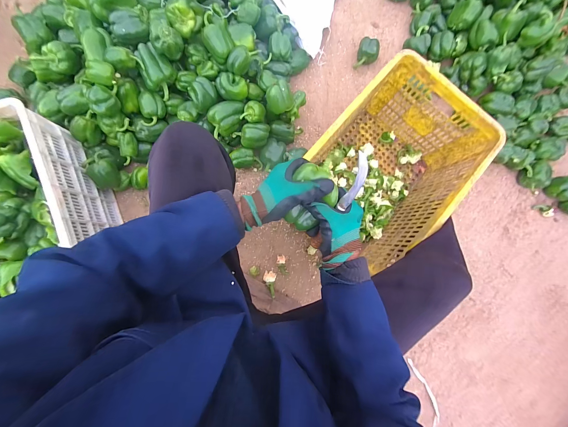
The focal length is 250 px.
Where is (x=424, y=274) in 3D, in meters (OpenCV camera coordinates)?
(0.260, 0.112, 0.453)

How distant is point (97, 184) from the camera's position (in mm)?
705

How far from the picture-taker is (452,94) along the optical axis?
606 mm

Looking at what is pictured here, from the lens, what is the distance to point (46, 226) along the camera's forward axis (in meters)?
0.55

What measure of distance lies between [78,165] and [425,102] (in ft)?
3.23

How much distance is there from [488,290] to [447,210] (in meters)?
0.51

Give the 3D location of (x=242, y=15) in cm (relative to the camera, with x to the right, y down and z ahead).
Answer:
(-12.5, -59.6, 74.1)

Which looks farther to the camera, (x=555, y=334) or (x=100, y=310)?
(x=555, y=334)

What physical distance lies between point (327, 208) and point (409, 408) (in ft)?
0.92

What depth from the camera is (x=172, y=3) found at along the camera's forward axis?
1.999ft

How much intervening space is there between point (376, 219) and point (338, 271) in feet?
1.61

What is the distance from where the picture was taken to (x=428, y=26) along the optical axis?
86.9 cm

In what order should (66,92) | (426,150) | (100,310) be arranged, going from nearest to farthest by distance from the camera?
(100,310) < (66,92) < (426,150)

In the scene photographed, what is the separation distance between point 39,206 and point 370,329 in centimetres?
71.7

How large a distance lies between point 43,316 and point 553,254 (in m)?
1.39

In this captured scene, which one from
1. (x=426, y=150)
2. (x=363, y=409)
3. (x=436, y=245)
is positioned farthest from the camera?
(x=426, y=150)

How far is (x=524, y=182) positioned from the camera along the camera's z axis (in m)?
0.89

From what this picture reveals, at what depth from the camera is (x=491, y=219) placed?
893 mm

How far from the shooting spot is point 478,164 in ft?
1.98

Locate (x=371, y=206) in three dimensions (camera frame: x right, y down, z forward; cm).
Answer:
(28.7, -2.3, 80.7)

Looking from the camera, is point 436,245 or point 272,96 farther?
point 272,96

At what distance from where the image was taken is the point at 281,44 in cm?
76.3

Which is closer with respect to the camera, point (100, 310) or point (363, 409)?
point (100, 310)
